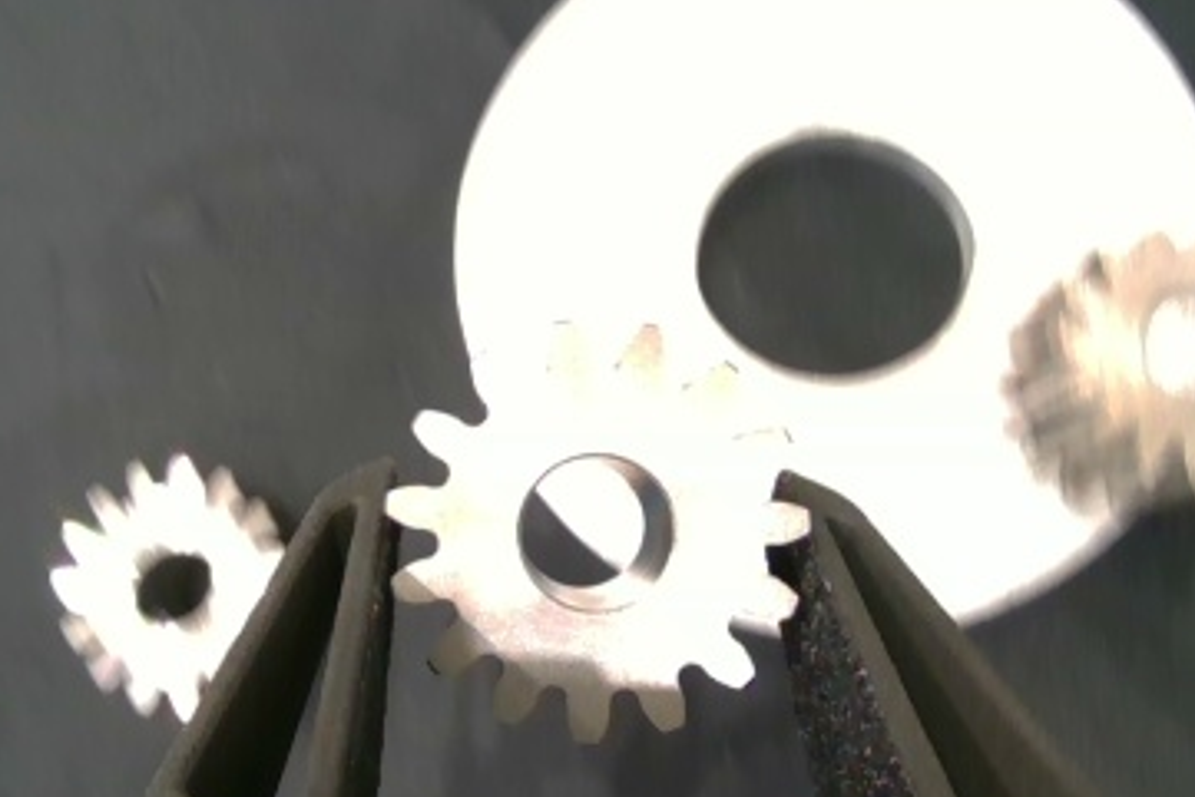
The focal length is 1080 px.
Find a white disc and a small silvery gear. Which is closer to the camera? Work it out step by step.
White disc: at (951, 51), depth ≈ 20.2 cm
Small silvery gear: at (1173, 348), depth ≈ 16.5 cm
Depths: 16.5 < 20.2
Closer: small silvery gear
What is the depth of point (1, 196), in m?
0.221
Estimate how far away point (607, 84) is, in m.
0.207
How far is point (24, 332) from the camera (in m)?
0.218
